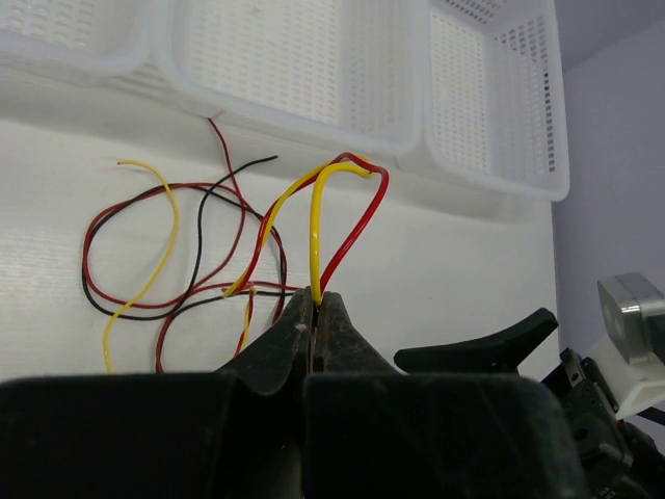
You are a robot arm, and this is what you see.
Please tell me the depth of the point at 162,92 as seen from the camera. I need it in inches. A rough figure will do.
16 inches
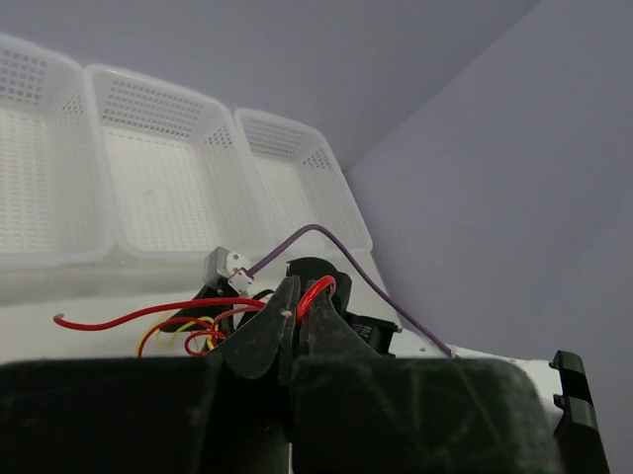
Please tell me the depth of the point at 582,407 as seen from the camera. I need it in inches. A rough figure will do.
14 inches
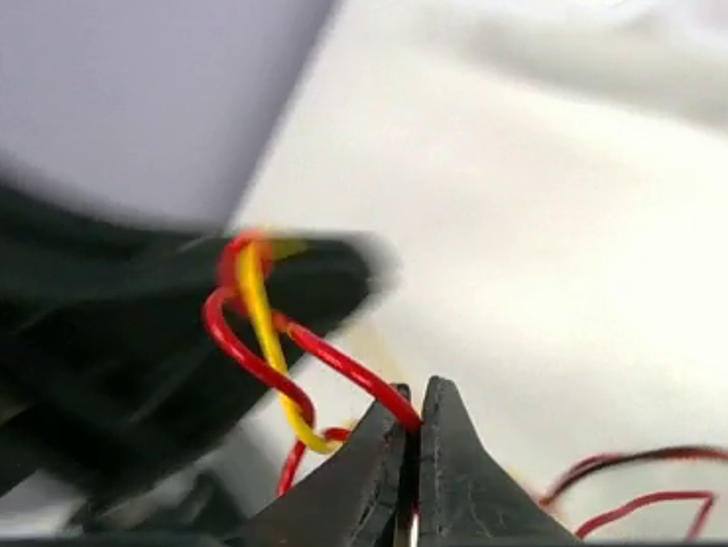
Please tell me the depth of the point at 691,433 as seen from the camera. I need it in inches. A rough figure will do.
15 inches
